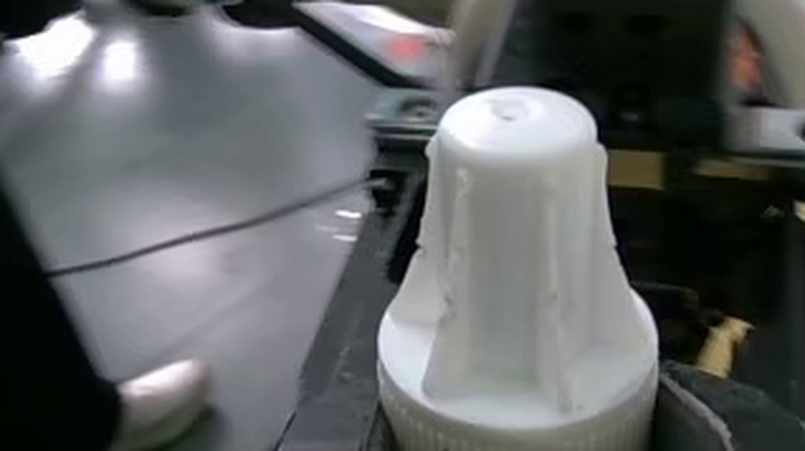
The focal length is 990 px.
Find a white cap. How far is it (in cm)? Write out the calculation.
Pixel: (517, 335)
Edge pixels: (380, 329), (654, 329)
Size in the image = 654 - 380 = 274 px
True size ≈ 2.5 cm
Distance = focal length · true size / size in the image = 990 · 2.5 / 274 = 9.0 cm
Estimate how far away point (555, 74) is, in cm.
14.3
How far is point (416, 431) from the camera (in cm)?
8.7
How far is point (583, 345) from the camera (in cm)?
8.6
